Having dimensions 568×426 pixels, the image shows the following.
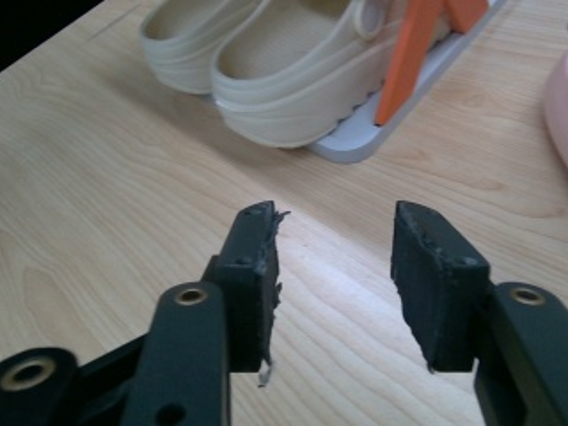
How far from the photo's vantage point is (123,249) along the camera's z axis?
27.0cm

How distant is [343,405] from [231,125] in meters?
0.178

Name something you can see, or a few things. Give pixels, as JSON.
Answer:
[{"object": "beige slippers", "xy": [284, 61]}]

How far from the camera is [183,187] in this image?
286mm

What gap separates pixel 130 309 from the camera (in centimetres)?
24.0

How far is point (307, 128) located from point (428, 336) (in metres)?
0.183

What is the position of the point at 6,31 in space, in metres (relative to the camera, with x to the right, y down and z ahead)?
(-0.382, -0.251, 0.549)

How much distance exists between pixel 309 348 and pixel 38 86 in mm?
432

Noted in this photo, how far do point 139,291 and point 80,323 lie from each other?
0.041 meters

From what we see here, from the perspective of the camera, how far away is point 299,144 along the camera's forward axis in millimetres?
251

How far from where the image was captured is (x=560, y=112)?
0.203 meters

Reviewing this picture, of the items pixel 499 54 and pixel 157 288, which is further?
pixel 499 54

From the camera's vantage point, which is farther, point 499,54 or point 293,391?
point 499,54

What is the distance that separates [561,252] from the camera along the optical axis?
0.184m

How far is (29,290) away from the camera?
0.898 feet

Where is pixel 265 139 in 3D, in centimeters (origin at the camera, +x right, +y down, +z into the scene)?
(-1.1, -4.7, 24.7)

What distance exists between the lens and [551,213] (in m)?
0.197

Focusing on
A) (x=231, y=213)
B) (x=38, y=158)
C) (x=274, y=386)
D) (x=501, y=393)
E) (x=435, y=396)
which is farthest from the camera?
(x=38, y=158)
